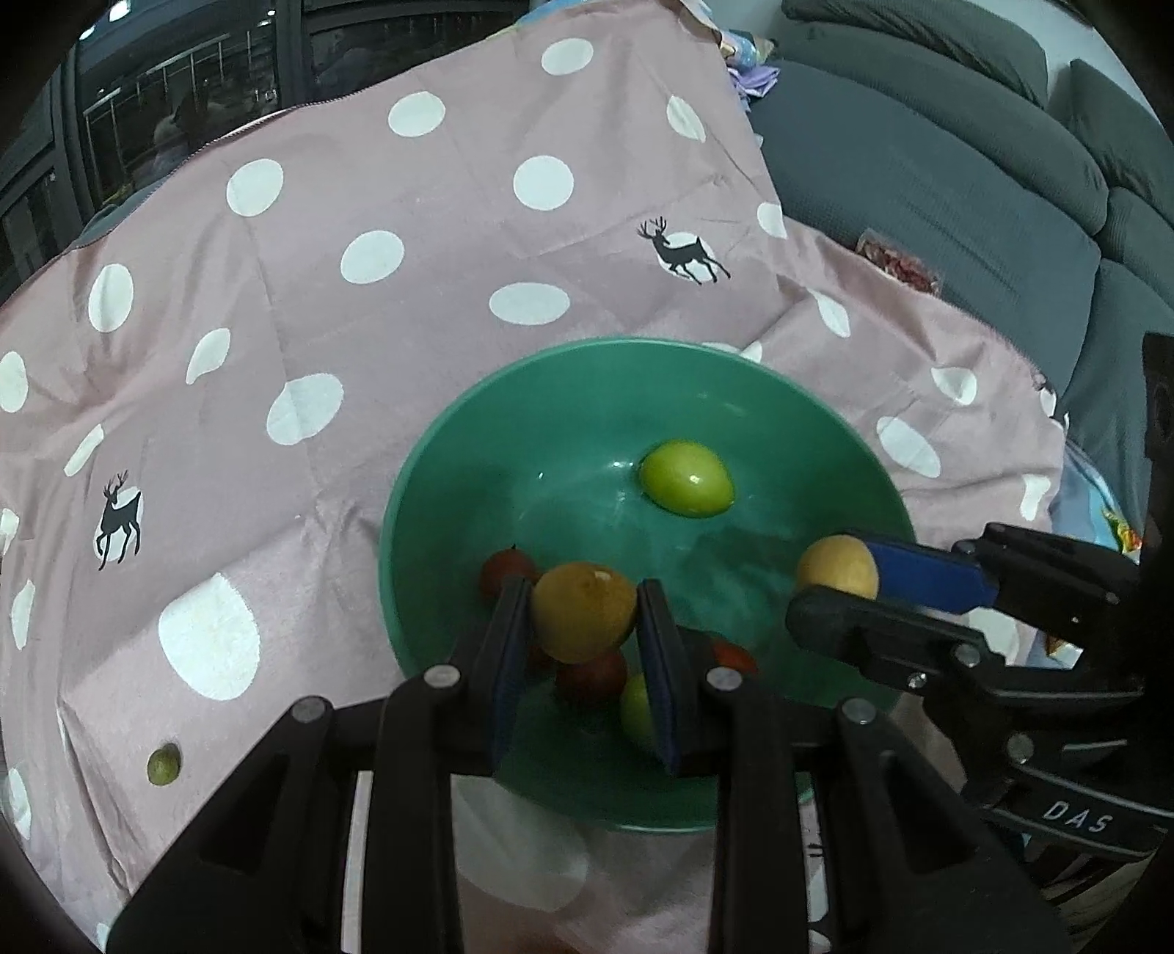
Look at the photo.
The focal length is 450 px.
(1) Quick one: is the yellow-green fruit at pixel x=580, y=604 under 1.8 inches wide?
a) Yes
b) No
Solution: a)
(2) Report the depth value at the green bowl.
a) 9.0 inches
b) 17.9 inches
Solution: a)
(3) Could you estimate how far the round dull-yellow fruit at pixel x=841, y=564 is from the camera?
a) 6.1 inches
b) 4.1 inches
Solution: b)
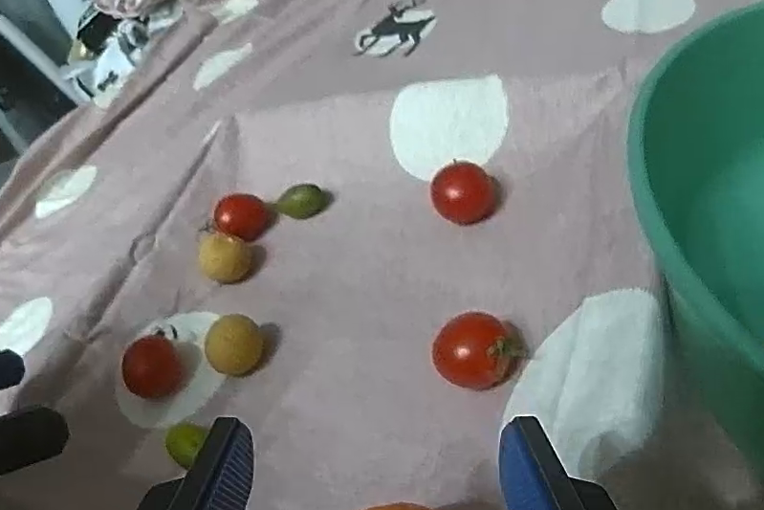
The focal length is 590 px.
(4) Quick one: is the red tomato at pixel x=476, y=350 under 0.7 inches wide?
a) Yes
b) No
Solution: b)
(5) Report the depth value at the red fruit at pixel x=152, y=367.
a) 5.3 inches
b) 10.3 inches
Solution: b)
(6) Could you estimate how far the red tomato at pixel x=476, y=350 is from the camera?
a) 7.8 inches
b) 4.3 inches
Solution: a)
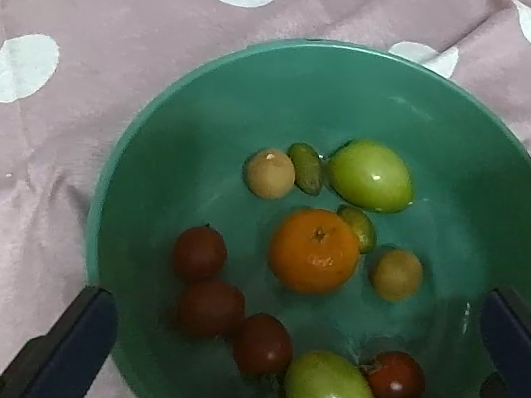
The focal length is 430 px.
(7) Quick one: is the yellowish fruit at pixel x=398, y=271 under 2.4 inches wide?
a) No
b) Yes
Solution: b)
(8) Report the depth value at the orange.
a) 7.9 inches
b) 11.7 inches
Solution: a)
(9) Could you estimate how far the yellowish fruit at pixel x=398, y=271 is from the camera?
a) 5.3 inches
b) 3.3 inches
c) 13.7 inches
d) 8.5 inches
Solution: d)
